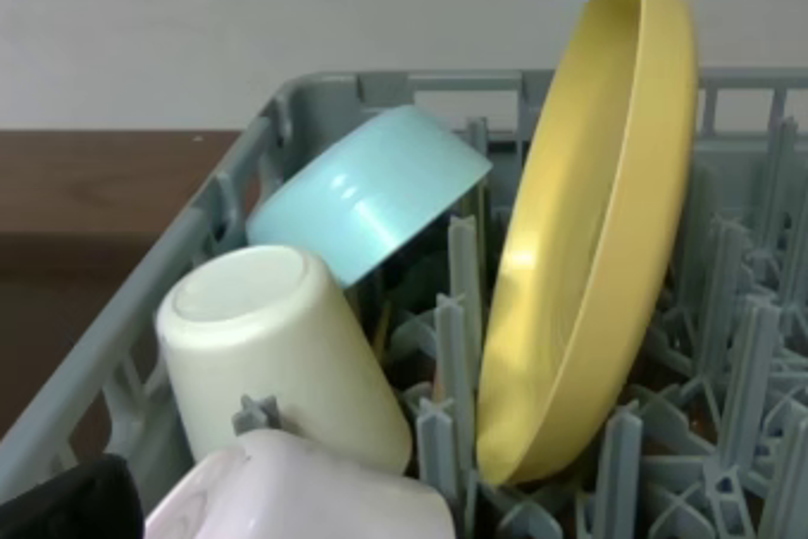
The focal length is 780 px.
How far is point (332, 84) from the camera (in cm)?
44.3
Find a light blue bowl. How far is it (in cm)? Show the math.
Pixel: (399, 170)
Edges: (327, 151), (404, 245)
Size in pixels = √((404 - 327)² + (245 - 151)²) = 122 px
Actual size ≈ 5.1 cm
Depth = focal length · actual size / size in pixels = 780 · 5.1 / 122 = 32.6 cm
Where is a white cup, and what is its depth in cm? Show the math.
Pixel: (260, 337)
Edges: (180, 407), (367, 344)
Size in pixels = √((367 - 180)² + (407 - 344)²) = 197 px
Actual size ≈ 6.2 cm
Depth = focal length · actual size / size in pixels = 780 · 6.2 / 197 = 24.5 cm
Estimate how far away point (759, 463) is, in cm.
30.1
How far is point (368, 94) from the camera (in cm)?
44.6
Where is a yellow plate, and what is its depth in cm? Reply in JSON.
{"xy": [542, 428], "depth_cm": 20.6}
